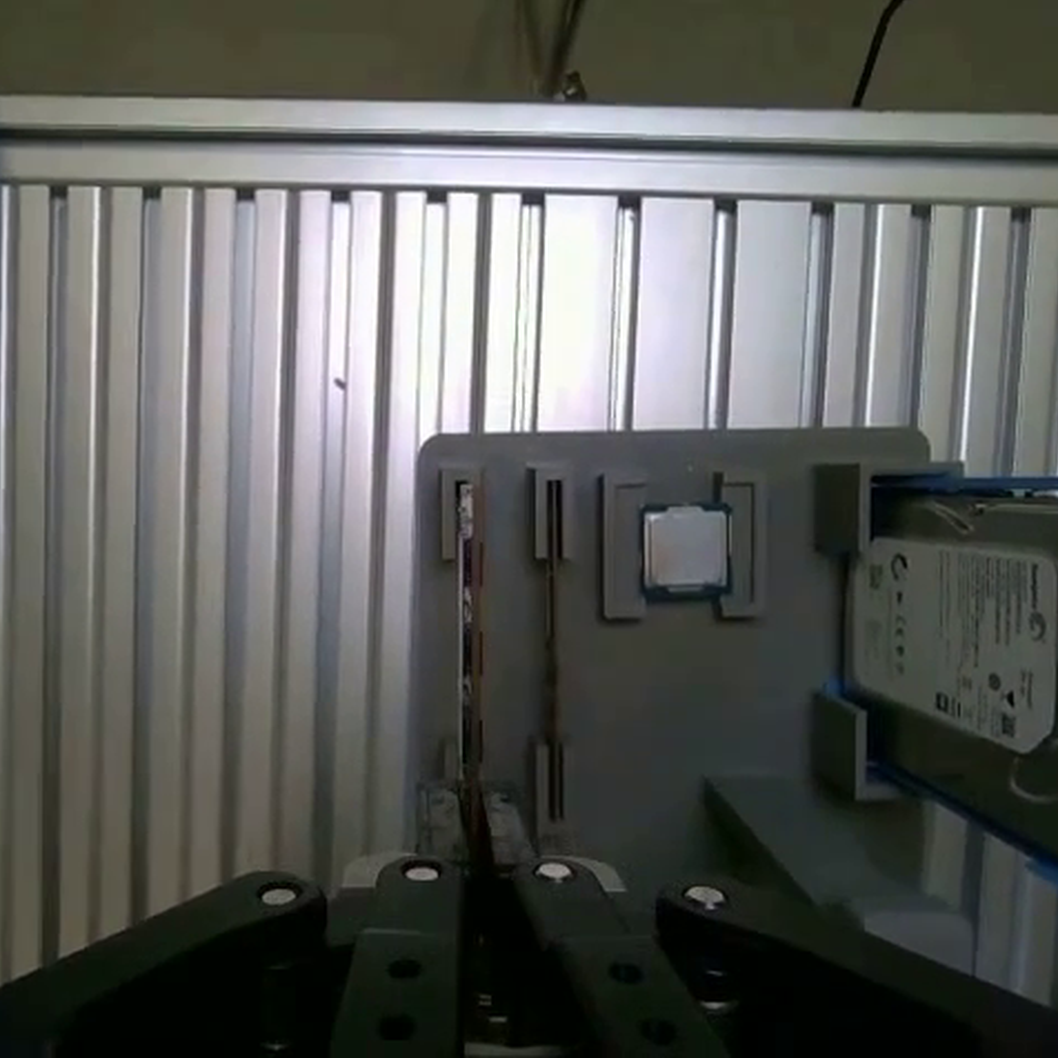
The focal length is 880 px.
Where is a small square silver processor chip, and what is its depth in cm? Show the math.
Position in the image: (685, 536)
Endpoints: (686, 505), (686, 594)
Span in pixels = 594 - 505 = 89 px
Physical span ≈ 3.5 cm
Depth = focal length × physical span / span in pixels = 880 × 3.5 / 89 = 34.6 cm
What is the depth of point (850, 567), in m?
0.347
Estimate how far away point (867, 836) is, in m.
0.359
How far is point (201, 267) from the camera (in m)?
0.368
